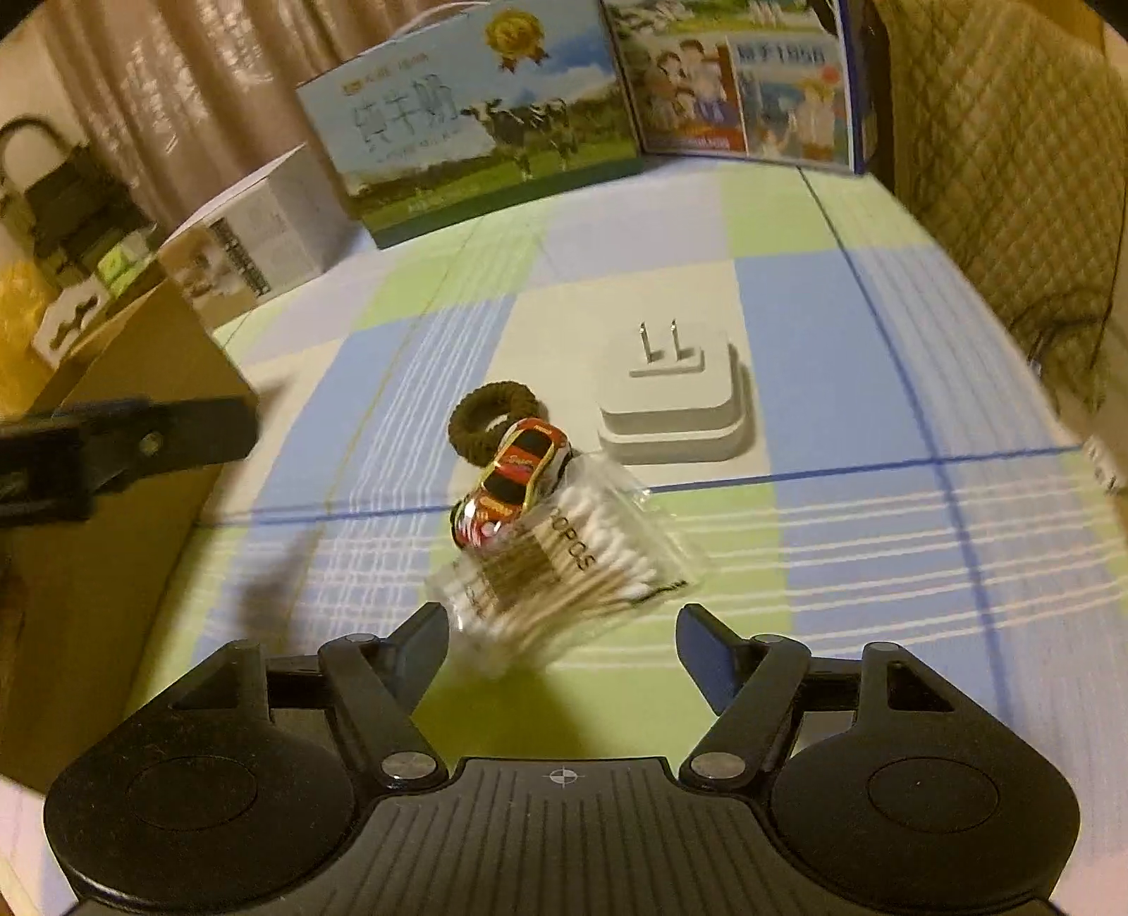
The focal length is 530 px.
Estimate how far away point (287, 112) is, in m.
1.070
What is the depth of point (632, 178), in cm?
42.4
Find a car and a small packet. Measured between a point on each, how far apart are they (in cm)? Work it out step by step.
Car: at (534, 453), depth ≈ 21.7 cm
Small packet: at (593, 554), depth ≈ 18.9 cm
Gap in the image plane ≈ 4.4 cm
Depth gap = 21.7 - 18.9 = 2.8 cm
Straight-line distance = sqrt(gap in the image plane^2 + depth gap^2) = sqrt(4.4^2 + 2.8^2) = 5.2 cm
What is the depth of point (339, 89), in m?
0.338
